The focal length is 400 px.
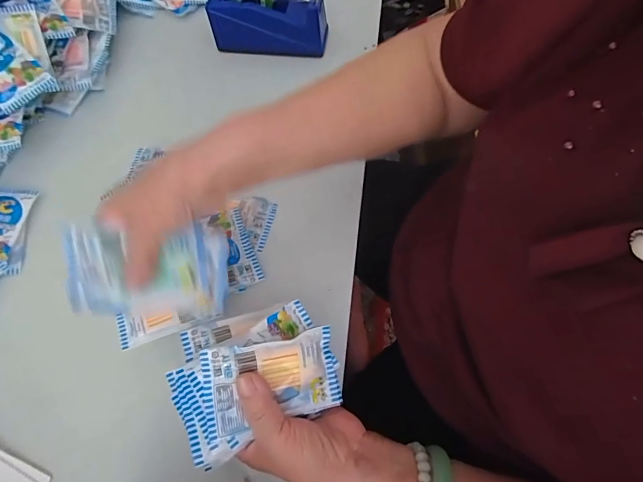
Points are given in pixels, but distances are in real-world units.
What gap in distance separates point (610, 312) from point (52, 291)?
0.515 meters

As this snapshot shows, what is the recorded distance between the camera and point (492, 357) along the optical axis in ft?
0.873

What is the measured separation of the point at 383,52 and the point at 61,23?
16.76 inches

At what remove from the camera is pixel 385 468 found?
296 mm

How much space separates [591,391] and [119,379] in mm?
435

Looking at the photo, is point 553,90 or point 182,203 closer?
point 553,90

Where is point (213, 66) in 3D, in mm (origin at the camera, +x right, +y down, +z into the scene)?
(-167, -268, 607)

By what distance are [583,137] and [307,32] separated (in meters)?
0.390

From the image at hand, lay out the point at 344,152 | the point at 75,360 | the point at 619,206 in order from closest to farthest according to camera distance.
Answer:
1. the point at 619,206
2. the point at 344,152
3. the point at 75,360

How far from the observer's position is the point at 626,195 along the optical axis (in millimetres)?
205

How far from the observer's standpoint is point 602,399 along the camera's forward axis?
0.671 ft

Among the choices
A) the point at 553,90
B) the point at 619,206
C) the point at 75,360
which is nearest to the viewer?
the point at 619,206

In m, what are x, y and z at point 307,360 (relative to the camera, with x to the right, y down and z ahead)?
(-0.012, 0.093, 0.309)

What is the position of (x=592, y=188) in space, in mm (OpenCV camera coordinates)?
(148, -29, 219)

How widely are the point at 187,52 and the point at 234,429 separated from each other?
1.750 feet

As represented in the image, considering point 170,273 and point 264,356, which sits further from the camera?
point 170,273

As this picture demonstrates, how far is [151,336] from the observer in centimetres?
38.5

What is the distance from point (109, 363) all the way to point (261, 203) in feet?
0.808

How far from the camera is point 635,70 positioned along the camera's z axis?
20.5 cm

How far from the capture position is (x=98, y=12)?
534mm

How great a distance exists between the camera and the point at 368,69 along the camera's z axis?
341mm

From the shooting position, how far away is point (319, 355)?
317mm

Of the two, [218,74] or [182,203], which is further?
[218,74]
